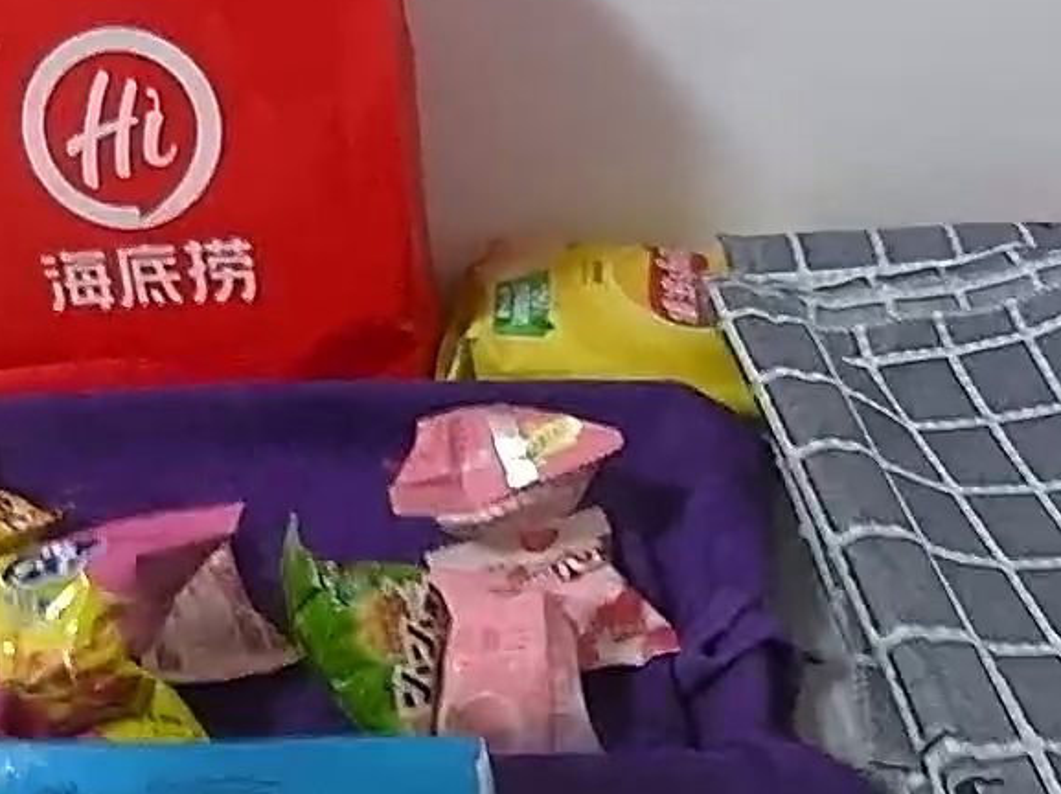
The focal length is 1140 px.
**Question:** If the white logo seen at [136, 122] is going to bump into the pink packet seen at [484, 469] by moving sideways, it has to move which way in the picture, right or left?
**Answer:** right

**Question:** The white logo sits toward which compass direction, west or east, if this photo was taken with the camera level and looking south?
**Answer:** east

